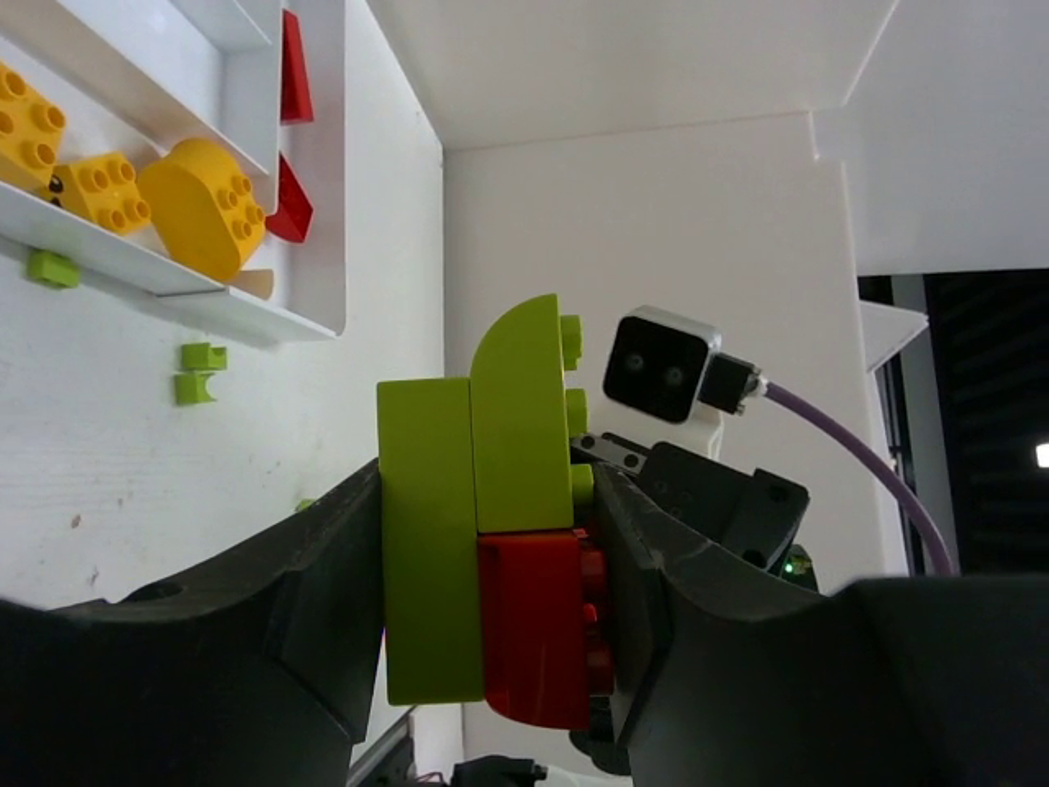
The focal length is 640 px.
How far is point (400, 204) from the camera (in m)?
0.70
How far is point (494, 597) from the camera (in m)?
0.12
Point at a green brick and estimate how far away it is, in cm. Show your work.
Position in the image: (435, 663)
Edge pixels: (424, 381), (436, 702)
Span in pixels = √((436 - 424)² + (702 - 381)²) = 321 px
Actual span ≈ 6.3 cm
Distance from the camera = focal length × actual span / span in pixels = 640 × 6.3 / 321 = 12.6 cm
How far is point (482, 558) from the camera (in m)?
0.12
